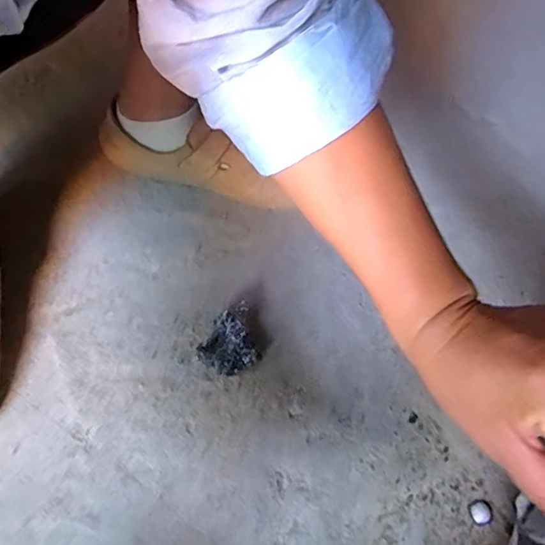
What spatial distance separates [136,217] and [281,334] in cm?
20.6

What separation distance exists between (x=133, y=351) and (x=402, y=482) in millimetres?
270

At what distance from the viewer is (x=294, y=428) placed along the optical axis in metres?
0.459

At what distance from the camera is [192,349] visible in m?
0.490

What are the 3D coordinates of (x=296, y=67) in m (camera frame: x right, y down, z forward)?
(0.013, -0.112, 0.278)

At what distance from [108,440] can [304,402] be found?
0.579ft

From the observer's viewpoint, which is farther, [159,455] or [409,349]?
[159,455]

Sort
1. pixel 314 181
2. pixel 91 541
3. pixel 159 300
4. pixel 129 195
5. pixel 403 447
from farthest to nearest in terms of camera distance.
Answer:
pixel 129 195 → pixel 159 300 → pixel 403 447 → pixel 91 541 → pixel 314 181

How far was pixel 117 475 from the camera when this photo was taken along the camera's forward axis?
1.413ft

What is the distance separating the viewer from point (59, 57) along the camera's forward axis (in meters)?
0.637

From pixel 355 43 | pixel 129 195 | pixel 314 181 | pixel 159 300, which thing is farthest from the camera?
pixel 129 195

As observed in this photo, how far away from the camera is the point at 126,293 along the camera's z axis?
0.515 m

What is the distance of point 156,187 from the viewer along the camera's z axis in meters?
0.574

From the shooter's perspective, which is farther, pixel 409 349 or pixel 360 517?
pixel 360 517

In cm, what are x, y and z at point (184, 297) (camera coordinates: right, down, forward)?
(-8.9, 2.6, 51.6)

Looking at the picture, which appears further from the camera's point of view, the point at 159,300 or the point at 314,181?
the point at 159,300

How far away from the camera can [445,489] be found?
44.1cm

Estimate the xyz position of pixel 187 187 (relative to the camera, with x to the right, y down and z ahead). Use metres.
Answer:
(-0.096, -0.096, 0.576)

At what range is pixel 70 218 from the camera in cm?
54.8

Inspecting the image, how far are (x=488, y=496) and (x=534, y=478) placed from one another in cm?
22.3

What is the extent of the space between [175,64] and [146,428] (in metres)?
0.307

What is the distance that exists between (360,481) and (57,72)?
1.932ft

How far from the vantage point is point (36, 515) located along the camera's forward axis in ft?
1.349
